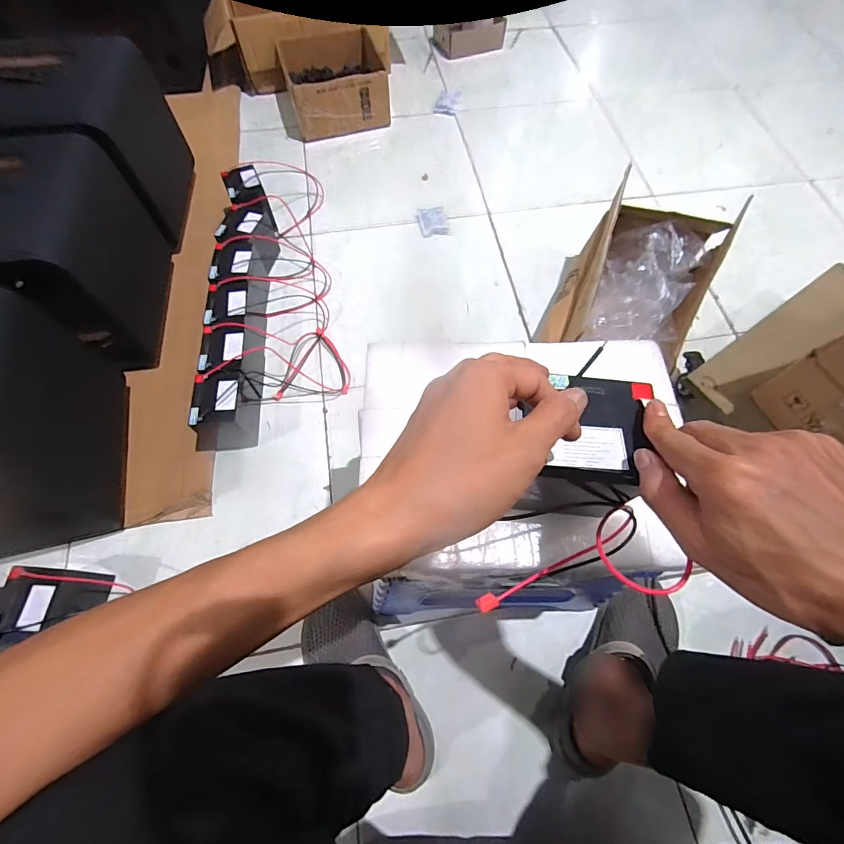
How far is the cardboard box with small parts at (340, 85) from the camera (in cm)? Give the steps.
Edge pixels: (326, 33), (346, 136)
Physical span ≈ 26.1 cm
Apparent span = sqrt((346 - 326)^2 + (136 - 33)^2) = 105 px
Focal length ≈ 420 px
Distance from the camera = focal length * physical span / apparent span = 420 * 26.1 / 105 = 104.4 cm
